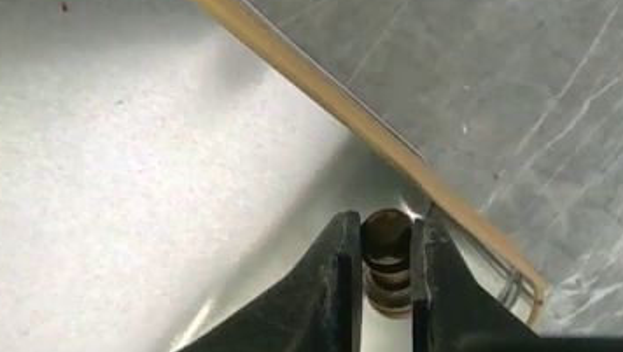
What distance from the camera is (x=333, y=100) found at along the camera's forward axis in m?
0.194

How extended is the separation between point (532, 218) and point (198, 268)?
0.406 feet

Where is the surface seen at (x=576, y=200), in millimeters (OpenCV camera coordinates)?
(99, 9, 273)

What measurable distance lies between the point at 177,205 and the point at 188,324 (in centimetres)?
4.1

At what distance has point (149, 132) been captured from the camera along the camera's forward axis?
18.1cm

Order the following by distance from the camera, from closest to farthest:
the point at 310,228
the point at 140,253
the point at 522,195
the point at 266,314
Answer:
the point at 266,314 → the point at 140,253 → the point at 310,228 → the point at 522,195

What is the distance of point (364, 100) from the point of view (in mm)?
207

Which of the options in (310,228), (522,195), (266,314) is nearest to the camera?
(266,314)

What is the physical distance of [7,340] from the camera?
197mm

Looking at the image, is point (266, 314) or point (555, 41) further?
point (555, 41)

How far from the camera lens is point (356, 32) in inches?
7.62

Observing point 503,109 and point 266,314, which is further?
point 503,109

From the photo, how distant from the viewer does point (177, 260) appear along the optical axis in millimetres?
205

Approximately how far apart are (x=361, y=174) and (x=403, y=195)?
1.8 cm

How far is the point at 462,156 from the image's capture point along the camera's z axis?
9.24 inches

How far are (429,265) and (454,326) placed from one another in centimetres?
2.5

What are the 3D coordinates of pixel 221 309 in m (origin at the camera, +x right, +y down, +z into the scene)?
(-0.024, 0.037, 0.221)

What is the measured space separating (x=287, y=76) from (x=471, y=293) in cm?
9.6

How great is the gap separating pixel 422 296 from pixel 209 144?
3.96 inches

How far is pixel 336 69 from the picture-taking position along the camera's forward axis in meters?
0.197

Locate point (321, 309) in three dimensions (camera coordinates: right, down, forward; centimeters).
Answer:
(0.2, 1.7, 9.9)

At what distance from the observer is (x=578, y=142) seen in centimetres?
25.5
